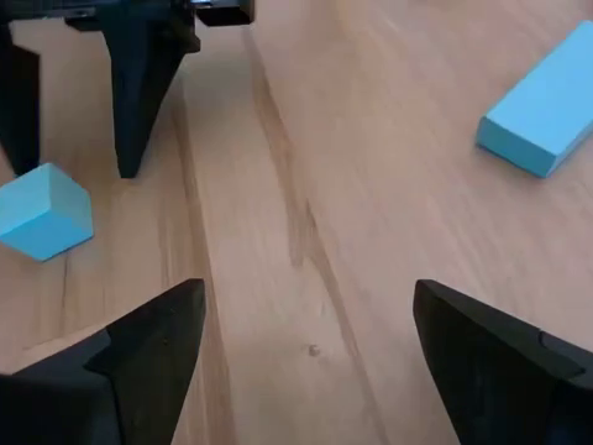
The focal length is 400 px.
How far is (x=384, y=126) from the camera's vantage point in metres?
0.180

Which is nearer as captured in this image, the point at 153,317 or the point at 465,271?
the point at 153,317

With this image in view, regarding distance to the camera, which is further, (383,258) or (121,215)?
(121,215)

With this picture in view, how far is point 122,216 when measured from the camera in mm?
193

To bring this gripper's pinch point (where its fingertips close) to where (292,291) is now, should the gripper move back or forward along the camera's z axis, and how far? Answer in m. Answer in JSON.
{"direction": "forward", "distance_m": 0.045}

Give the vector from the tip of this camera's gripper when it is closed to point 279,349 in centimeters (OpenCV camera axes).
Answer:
(-1.0, 2.7, 3.5)

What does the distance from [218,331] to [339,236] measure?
0.060 m

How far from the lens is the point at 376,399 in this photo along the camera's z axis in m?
0.130

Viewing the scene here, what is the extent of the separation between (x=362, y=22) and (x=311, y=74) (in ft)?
0.136

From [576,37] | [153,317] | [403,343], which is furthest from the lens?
[576,37]

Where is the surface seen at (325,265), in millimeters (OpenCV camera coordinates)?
(11, 16, 156)

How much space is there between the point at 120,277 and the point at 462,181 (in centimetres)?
15.0

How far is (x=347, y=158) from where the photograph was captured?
17.6cm

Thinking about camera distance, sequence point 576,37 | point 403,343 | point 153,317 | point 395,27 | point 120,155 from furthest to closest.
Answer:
point 395,27, point 120,155, point 576,37, point 403,343, point 153,317

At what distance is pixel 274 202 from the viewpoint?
0.175 metres

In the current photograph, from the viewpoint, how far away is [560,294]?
0.132 meters

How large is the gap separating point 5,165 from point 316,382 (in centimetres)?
23.3

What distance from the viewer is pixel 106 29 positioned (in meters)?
0.162

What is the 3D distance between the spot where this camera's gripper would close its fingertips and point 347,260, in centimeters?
4.8

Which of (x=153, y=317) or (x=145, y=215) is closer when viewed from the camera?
(x=153, y=317)

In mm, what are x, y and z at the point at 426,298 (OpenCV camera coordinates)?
(31, 18, 99)

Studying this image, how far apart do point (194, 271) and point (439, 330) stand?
4.21 inches

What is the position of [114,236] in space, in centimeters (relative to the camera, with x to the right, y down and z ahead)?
(-8.8, 0.7, 18.8)

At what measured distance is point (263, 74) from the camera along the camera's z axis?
0.215m

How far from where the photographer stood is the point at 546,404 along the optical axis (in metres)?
0.064

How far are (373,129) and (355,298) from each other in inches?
3.05

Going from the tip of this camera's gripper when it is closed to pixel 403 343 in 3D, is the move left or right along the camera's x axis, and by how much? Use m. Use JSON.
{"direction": "right", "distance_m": 0.032}
